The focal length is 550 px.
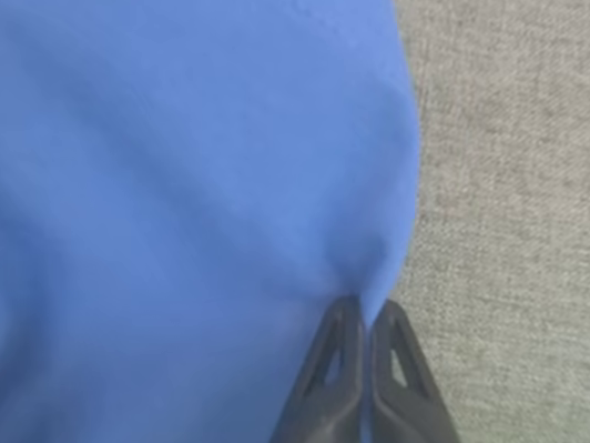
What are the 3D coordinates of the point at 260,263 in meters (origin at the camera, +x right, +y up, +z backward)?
(-0.006, -0.008, -0.097)

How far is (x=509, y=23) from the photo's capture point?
10.4cm

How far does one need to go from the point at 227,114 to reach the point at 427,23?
42 millimetres

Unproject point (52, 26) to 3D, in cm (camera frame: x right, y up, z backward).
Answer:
(-4.3, 3.5, -10.4)

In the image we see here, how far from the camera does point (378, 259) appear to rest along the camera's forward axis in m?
0.096

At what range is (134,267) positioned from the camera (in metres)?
0.098

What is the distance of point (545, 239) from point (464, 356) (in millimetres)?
26

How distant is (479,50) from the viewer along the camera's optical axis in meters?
0.103

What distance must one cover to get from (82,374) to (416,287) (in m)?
0.060

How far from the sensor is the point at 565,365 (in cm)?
9.3

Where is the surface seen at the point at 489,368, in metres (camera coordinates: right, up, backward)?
(0.035, -0.026, -0.094)

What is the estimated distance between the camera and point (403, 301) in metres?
0.097

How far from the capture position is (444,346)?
95 millimetres

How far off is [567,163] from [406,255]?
0.035 m

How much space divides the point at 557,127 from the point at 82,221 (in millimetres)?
88

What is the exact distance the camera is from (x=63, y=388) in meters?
0.096

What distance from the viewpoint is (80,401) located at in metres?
0.095

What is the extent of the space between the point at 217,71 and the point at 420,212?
0.045 meters
